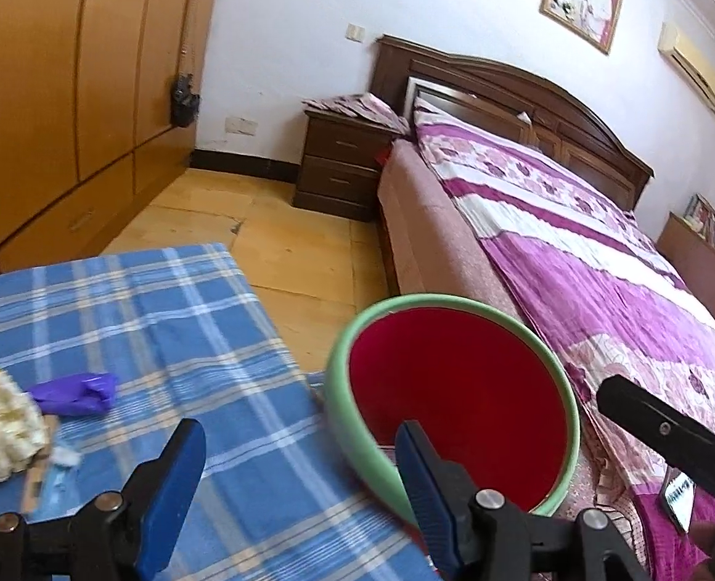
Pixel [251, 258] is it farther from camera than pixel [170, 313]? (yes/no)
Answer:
yes
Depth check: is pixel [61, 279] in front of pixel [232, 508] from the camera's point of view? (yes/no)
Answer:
no
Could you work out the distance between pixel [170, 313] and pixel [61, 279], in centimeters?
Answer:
13.6
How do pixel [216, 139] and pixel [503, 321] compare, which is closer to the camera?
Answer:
pixel [503, 321]
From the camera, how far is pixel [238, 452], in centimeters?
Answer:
22.6
